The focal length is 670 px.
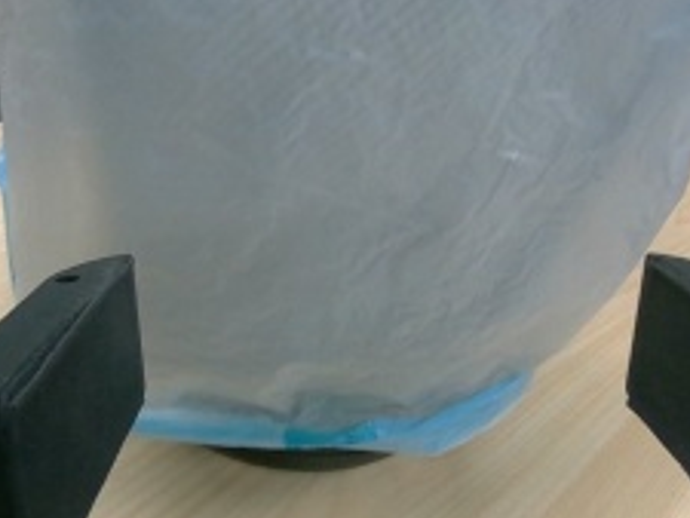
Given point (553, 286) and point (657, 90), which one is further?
point (553, 286)

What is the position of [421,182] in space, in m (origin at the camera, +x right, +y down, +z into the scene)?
(0.018, -0.018, 0.159)

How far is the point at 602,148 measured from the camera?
161 mm

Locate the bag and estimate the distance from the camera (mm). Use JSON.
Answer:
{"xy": [378, 142], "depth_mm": 151}

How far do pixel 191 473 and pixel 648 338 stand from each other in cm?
24.8

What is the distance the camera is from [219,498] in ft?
0.969

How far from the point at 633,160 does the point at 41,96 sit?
0.472 ft

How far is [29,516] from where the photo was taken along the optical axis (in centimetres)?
6.8

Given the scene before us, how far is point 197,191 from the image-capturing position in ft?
0.524

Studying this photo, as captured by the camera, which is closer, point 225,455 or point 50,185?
point 50,185

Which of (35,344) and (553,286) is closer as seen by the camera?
(35,344)

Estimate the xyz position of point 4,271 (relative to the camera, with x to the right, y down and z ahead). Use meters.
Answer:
(-0.187, 0.007, 0.362)

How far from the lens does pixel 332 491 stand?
307 millimetres

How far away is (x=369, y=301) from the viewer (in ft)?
0.602

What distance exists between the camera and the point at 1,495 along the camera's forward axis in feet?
0.217

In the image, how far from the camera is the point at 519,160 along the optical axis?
15.9cm

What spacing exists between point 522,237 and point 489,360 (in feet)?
0.191

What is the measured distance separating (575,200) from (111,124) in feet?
0.377
